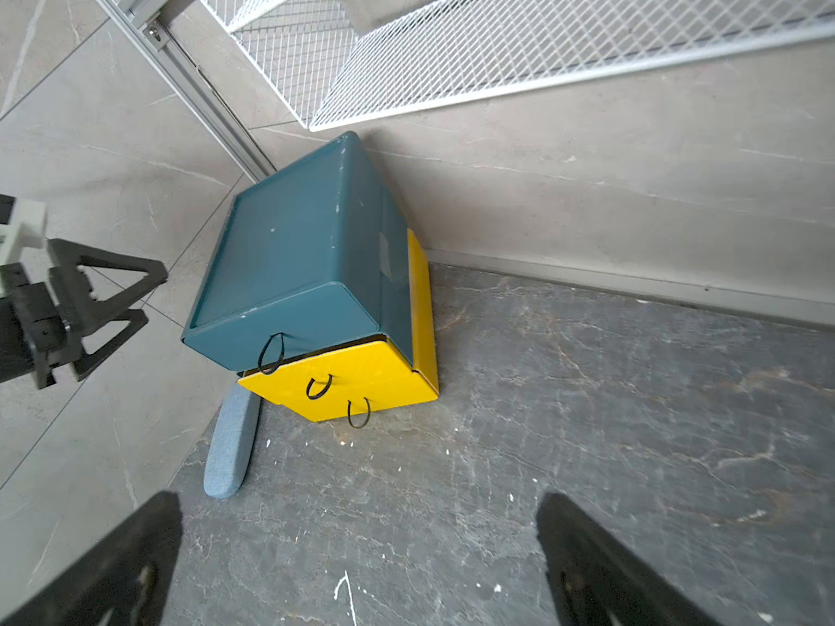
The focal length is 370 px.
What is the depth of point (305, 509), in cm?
44.2
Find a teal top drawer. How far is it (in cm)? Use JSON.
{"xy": [309, 269], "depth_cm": 30.5}
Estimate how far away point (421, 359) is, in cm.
40.2
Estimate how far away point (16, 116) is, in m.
0.443
